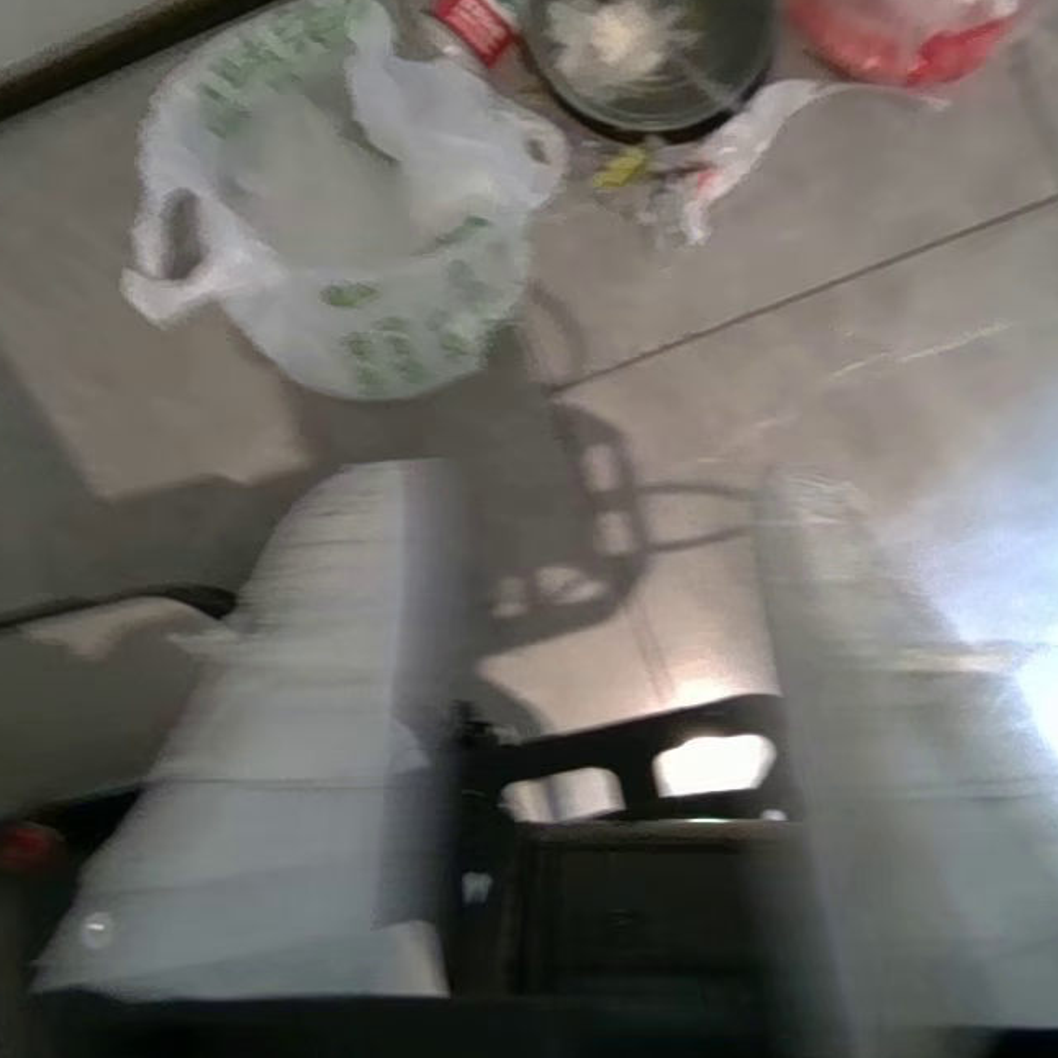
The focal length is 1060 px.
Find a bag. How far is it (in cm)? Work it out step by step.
Pixel: (367, 305)
Endpoints: (270, 358), (397, 56)
Span in pixels = √((397 − 270)² + (358 − 56)²) = 328 px
Real span ≈ 20.4 cm
Distance = focal length × real span ÷ span in pixels = 1060 × 20.4 ÷ 328 = 65.9 cm
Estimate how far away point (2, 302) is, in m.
0.842
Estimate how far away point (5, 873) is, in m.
0.588
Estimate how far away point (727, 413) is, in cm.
79.6
